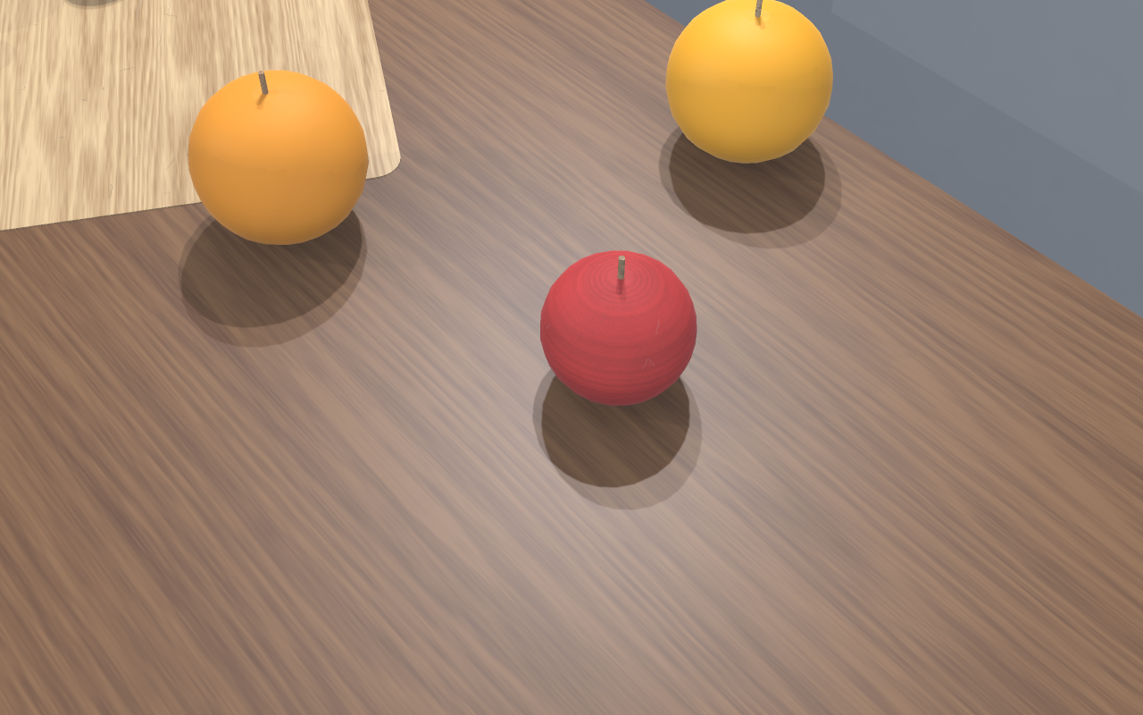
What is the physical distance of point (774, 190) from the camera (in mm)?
597

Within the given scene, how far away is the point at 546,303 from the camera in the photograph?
0.493 m

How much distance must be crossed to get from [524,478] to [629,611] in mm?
69

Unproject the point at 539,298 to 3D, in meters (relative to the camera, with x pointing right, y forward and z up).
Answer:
(-0.014, 0.550, 0.026)

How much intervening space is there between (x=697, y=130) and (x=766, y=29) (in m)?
0.053

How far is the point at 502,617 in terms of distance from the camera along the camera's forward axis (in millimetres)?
449

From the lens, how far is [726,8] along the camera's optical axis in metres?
0.574

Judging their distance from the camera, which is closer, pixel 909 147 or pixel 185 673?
pixel 185 673

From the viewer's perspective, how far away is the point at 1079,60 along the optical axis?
0.876 meters

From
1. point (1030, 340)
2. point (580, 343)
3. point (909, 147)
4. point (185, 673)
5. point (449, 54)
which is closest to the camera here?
point (185, 673)

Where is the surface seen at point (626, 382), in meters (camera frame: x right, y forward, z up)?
(0.021, 0.478, -0.010)

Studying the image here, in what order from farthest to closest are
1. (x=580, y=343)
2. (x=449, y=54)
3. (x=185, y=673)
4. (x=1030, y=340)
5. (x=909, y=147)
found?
1. (x=909, y=147)
2. (x=449, y=54)
3. (x=1030, y=340)
4. (x=580, y=343)
5. (x=185, y=673)

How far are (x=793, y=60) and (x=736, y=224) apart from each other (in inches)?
3.03

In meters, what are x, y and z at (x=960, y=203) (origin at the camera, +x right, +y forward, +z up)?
(0.182, 0.592, 0.072)

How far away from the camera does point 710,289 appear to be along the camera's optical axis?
55.5 centimetres

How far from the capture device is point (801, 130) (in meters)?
0.576

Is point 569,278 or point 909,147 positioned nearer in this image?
point 569,278

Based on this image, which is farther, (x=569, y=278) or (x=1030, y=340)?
(x=1030, y=340)

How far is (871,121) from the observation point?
3.476 feet

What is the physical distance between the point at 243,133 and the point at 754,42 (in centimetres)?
22.3

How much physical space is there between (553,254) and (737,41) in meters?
0.124

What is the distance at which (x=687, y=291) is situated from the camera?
1.624ft

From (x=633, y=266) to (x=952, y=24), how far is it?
570 mm
